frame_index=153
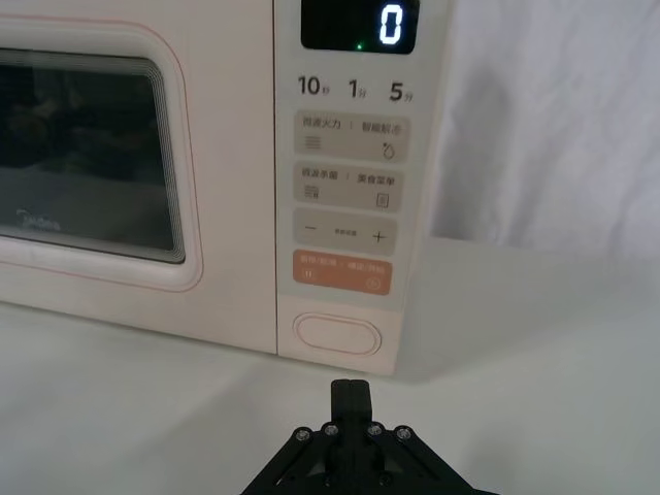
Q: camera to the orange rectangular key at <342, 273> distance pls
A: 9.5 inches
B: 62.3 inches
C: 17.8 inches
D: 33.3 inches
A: A
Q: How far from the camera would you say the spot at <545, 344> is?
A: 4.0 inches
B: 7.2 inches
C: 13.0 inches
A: C
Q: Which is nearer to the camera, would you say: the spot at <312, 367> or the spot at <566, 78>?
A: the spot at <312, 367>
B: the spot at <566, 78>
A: A
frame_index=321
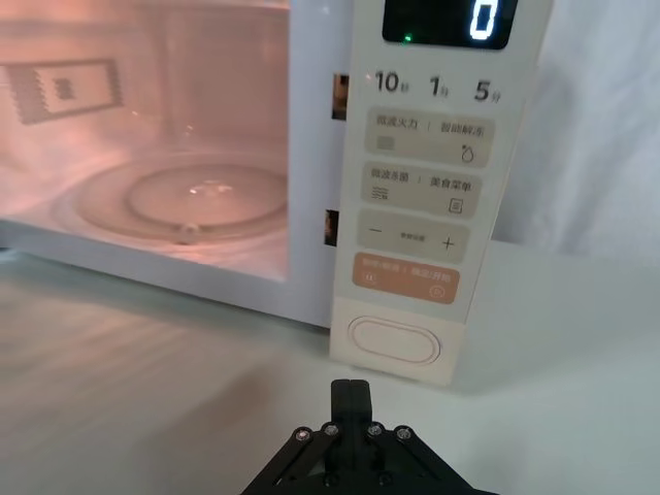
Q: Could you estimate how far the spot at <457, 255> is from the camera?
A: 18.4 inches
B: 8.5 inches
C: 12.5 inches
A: B
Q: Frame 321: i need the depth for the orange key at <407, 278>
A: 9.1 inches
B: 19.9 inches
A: A
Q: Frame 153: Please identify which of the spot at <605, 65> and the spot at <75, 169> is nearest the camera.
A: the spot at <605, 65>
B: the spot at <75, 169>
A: B
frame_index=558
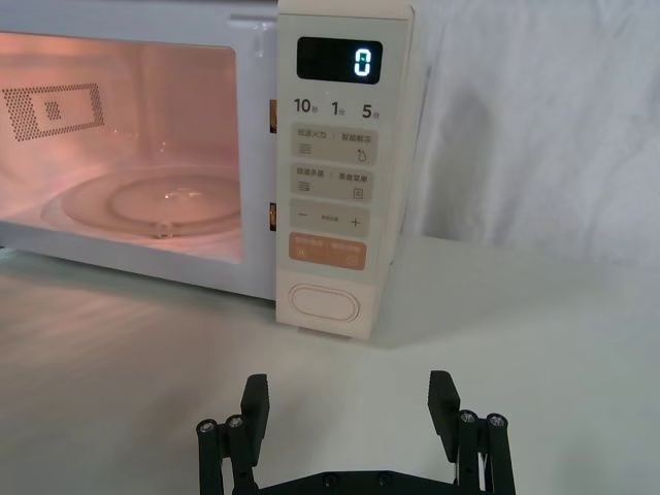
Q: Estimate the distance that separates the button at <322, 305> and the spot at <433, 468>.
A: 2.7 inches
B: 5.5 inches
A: B
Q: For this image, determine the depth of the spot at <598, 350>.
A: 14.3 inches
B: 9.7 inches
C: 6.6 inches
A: A
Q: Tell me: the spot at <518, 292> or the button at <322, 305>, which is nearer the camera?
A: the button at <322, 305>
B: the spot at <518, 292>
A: A
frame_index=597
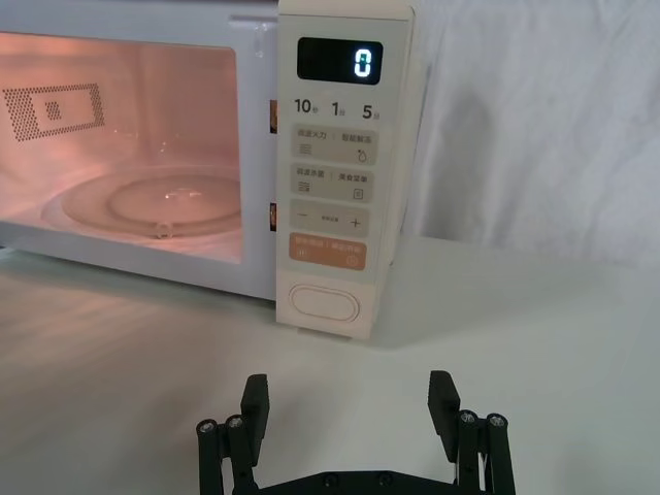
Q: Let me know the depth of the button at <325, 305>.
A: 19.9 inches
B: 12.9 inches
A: B
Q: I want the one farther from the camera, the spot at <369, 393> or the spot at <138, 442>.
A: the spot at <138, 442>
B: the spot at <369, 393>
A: B
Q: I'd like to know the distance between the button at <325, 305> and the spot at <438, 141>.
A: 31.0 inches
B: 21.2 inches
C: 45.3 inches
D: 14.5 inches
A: D
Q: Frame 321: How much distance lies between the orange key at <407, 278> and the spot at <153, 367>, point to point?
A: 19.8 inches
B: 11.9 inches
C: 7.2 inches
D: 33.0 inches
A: C
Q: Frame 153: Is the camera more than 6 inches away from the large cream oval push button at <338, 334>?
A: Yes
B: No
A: A
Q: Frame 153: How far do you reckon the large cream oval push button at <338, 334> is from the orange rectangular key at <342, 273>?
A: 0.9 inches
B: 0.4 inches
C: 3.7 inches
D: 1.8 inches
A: D
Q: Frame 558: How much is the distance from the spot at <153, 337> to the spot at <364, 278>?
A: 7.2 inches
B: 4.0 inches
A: A
